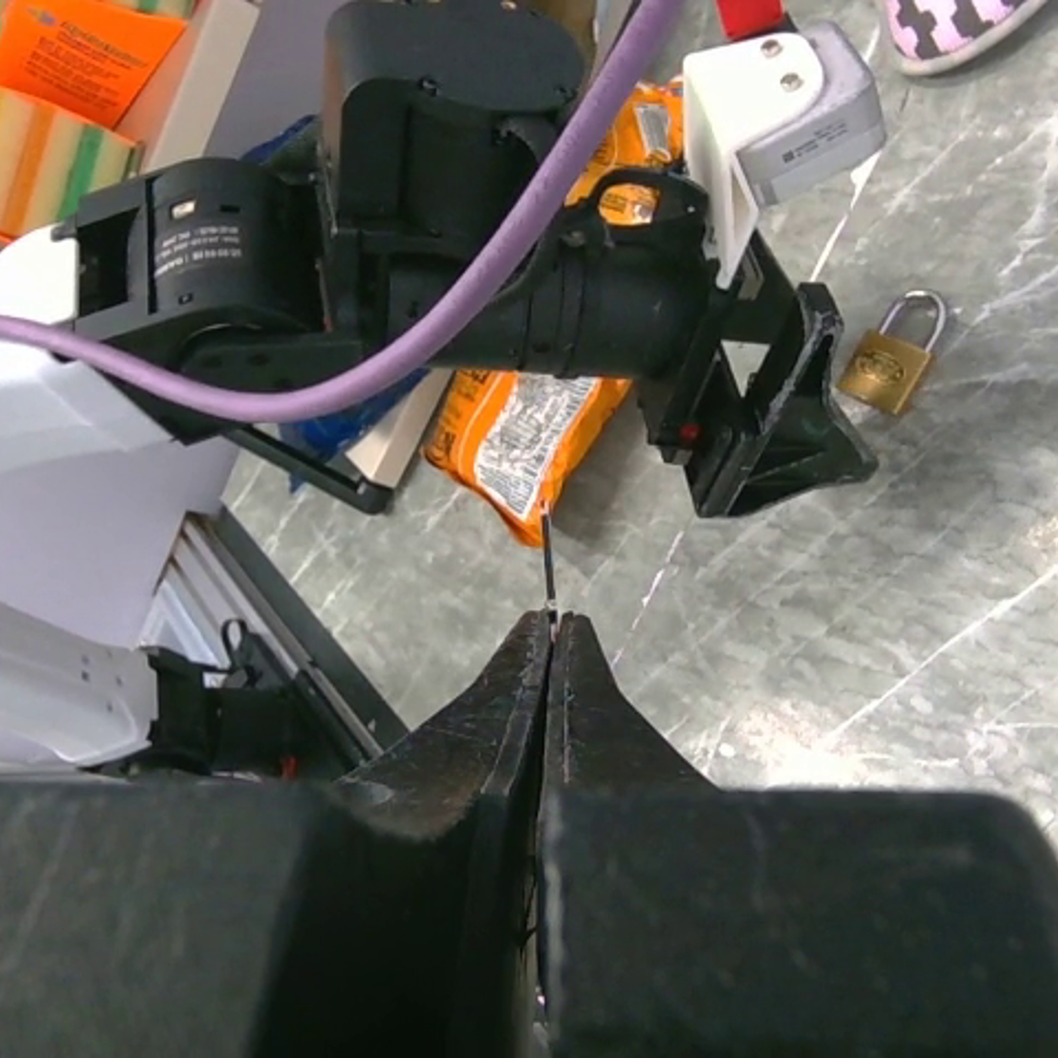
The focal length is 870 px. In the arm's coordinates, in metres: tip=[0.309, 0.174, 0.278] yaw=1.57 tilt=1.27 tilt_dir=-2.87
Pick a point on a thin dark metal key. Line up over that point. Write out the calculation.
Thin dark metal key: pixel (549, 569)
Spot straight below the gripper: (1020, 717)
Error right in the image ≈ -0.242 m
Error up in the image ≈ 0.095 m
Image right, in the arm's axes = (cos(yaw), sin(yaw)) = (cos(1.57), sin(1.57)) = (0.001, 1.000)
Image up, in the arm's axes = (-sin(yaw), cos(yaw)) = (-1.000, 0.001)
Move = error right × image right + error up × image up = -0.242 × (0.001, 1.000) + 0.095 × (-1.000, 0.001) = (-0.095, -0.242) m
New position = tip + move = (0.309, 0.174) + (-0.095, -0.242) = (0.214, -0.068) m
Distance to move = √((-0.095)² + (-0.242)²) = 0.260 m
Lined up to begin with (within 0.02 m)? 0.260 ≥ 0.02, so no
